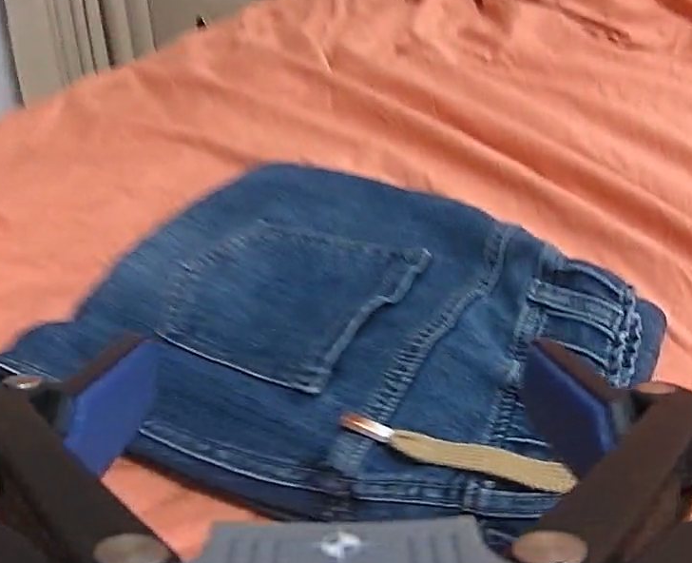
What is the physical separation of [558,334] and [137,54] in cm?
138.1

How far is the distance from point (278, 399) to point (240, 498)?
53 mm

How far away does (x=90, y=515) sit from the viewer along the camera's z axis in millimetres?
66

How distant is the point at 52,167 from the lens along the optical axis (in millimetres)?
575

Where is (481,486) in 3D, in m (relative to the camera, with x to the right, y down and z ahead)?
(0.059, 0.091, 0.300)

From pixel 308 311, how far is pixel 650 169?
322mm

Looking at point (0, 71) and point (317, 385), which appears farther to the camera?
point (0, 71)

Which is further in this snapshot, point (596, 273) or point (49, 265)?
point (49, 265)

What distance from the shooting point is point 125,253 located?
46.4 centimetres

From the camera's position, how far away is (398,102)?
25.89 inches

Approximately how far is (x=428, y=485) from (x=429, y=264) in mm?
159

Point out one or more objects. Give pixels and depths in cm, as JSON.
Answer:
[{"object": "tan belt strap", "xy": [486, 456], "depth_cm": 30.6}]

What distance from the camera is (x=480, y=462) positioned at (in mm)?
305

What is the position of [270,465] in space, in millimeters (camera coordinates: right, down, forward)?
(-35, 86, 321)

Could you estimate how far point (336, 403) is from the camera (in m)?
0.333

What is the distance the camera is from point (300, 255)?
44.0 cm

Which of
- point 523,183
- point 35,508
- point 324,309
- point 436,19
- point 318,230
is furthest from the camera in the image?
point 436,19

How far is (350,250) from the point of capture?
44.2 centimetres
